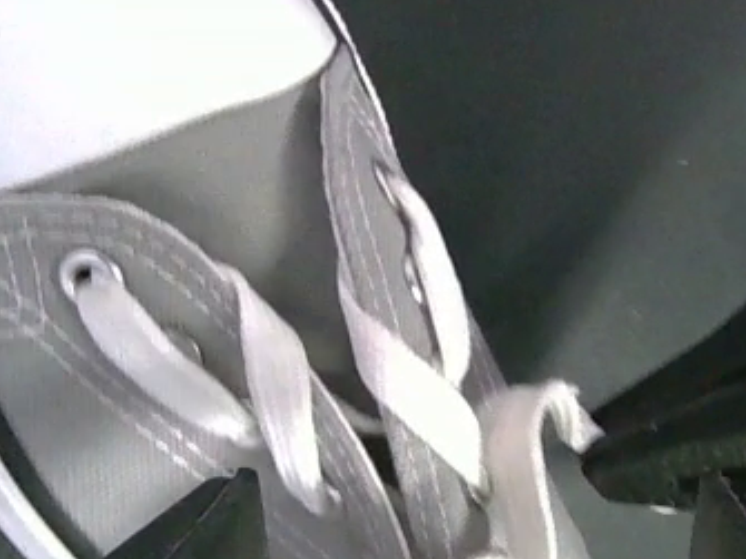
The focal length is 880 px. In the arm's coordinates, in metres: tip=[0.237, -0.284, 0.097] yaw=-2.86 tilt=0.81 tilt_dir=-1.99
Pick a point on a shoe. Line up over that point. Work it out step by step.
Shoe: pixel (148, 263)
Spot straight below the gripper: (325, 478)
Offset right in the image ~ -0.025 m
Offset up in the image ~ 0.031 m
Image right, in the arm's axes = (cos(yaw), sin(yaw)) = (cos(-2.86), sin(-2.86)) = (-0.961, -0.278)
Image up, in the arm's axes = (-sin(yaw), cos(yaw)) = (0.278, -0.961)
Move = offset right * image right + offset up * image up = -0.025 * (-0.961, -0.278) + 0.031 * (0.278, -0.961) = (0.033, -0.023) m
New position = tip + move = (0.237, -0.284) + (0.033, -0.023) = (0.270, -0.307) m
Length of the move = sqrt(0.033**2 + (-0.023)**2) = 0.040 m
Lined up before moving (within 0.02 m)? 0.040 >= 0.02, so no
